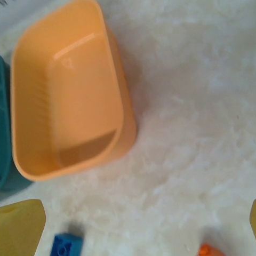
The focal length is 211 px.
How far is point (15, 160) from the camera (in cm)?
26.3
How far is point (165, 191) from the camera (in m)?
0.254
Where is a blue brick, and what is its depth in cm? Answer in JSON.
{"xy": [66, 246], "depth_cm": 25.9}
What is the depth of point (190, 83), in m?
0.276
